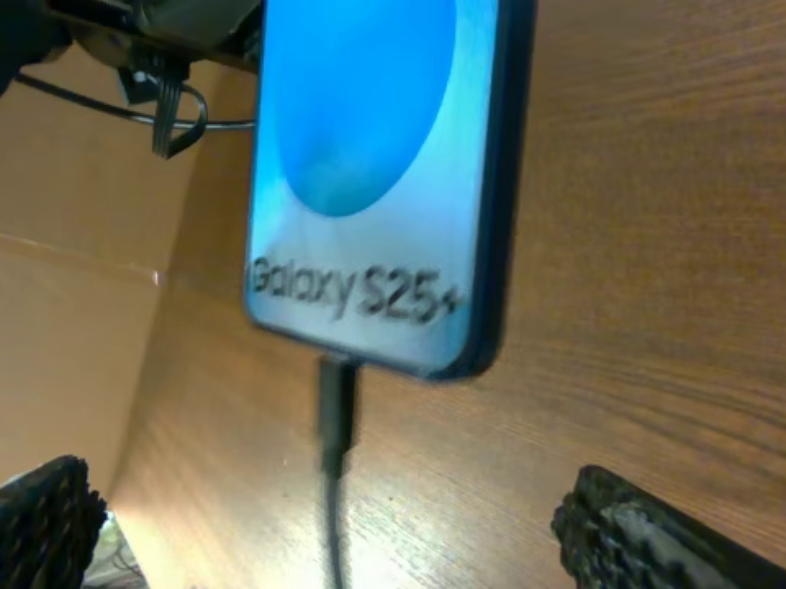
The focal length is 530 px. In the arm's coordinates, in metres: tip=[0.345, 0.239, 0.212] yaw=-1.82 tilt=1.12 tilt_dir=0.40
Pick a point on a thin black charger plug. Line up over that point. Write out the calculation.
Thin black charger plug: at (338, 408)
Where the gripper would land: (748, 497)
Gap right in the image: about -0.013 m
Gap up in the image: about 0.017 m
Image right, in the arm's axes = (cos(yaw), sin(yaw)) = (cos(-1.82), sin(-1.82)) = (-0.247, -0.969)
Image up, in the arm's axes = (-sin(yaw), cos(yaw)) = (0.969, -0.247)
Move = gap right * image right + gap up * image up = -0.013 * (-0.247, -0.969) + 0.017 * (0.969, -0.247) = (0.020, 0.008) m
Target = tip + move = (0.345, 0.239) + (0.020, 0.008) = (0.365, 0.247) m
Length of the move = sqrt(0.020^2 + 0.008^2) = 0.022 m
Lined up already (within 0.02 m)? 0.022 >= 0.02, so no
